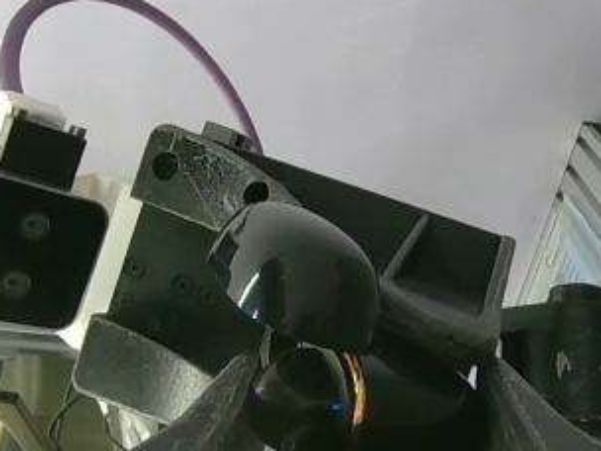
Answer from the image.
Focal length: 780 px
Along the viewing direction, how far away is the spot at pixel <590, 380> in cm?
40.7
depth of the spot at pixel <149, 93> relative to the spot at pixel <70, 137>, how much more
Report lengths in cm.
44.9
Looking at this photo, what's the depth of the spot at pixel <520, 224> in cm?
77.0
What's the distance to the spot at pixel <495, 450> from the camera position in cm?
9.3
Would the spot at pixel <38, 131> be farther from the viewpoint than the spot at pixel <256, 24>?
No.
Measure the straight-line distance from the spot at pixel <495, 450> to the spot at pixel <256, 24>. Report lengths in cm.
60.1
I want to know how far the spot at pixel <149, 93> is from the spot at pixel <520, 224>. Report lengths in cm.
37.9
